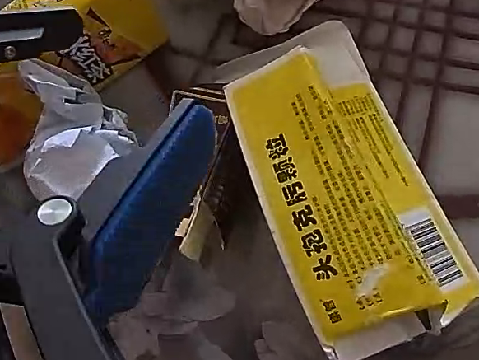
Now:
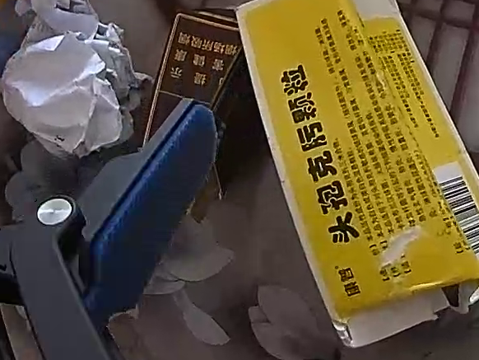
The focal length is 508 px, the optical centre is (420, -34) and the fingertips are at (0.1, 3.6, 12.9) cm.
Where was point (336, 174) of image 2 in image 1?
[316, 224]
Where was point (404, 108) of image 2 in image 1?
[375, 163]
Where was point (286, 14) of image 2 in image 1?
[265, 91]
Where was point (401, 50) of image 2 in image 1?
[371, 111]
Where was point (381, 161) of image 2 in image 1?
[352, 211]
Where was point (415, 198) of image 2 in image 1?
[381, 241]
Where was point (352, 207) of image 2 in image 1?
[331, 250]
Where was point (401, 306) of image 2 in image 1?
[377, 330]
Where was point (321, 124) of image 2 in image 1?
[301, 183]
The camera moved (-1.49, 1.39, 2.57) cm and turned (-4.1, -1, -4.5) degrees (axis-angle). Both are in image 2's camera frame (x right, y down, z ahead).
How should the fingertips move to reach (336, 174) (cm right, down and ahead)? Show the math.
Same point in image 1: (316, 224)
Lens distortion: too large to triangulate
Depth by eye ≈ 13.4 cm
Right of the camera ≈ -2.4 cm
Down from the camera ≈ 5.9 cm
From the fingertips = (right, down, depth) - fingertips = (-2.4, 5.9, 13.4) - (0.1, 3.6, 12.9) = (-2.5, 2.3, 0.5) cm
Would closing now pinch that exact spot? no
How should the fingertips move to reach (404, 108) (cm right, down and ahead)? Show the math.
Same point in image 1: (375, 163)
Lens distortion: too large to triangulate
Depth by eye ≈ 18.1 cm
Right of the camera = (x - centre x) · depth / focal length = (404 - 420) · 18.1 / 508 = -0.6 cm
Down from the camera = (y - centre y) · depth / focal length = (108 - (-34)) · 18.1 / 508 = 5.1 cm
From the fingertips = (right, down, depth) - fingertips = (-0.6, 5.1, 18.1) - (0.1, 3.6, 12.9) = (-0.7, 1.5, 5.2) cm
Would closing now pinch that exact spot? no
